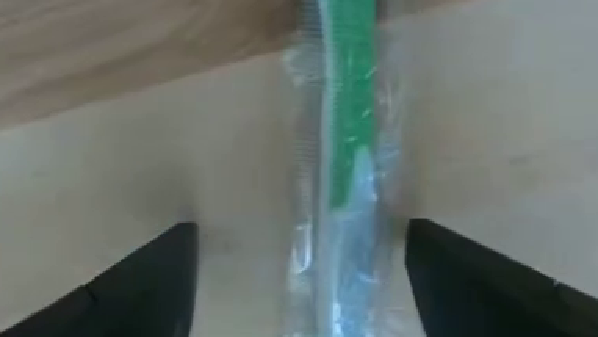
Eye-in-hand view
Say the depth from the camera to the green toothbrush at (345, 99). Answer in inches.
around 4 inches
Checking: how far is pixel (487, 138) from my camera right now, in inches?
around 4 inches
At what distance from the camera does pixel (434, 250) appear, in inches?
around 4 inches
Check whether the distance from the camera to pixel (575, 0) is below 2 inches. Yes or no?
no
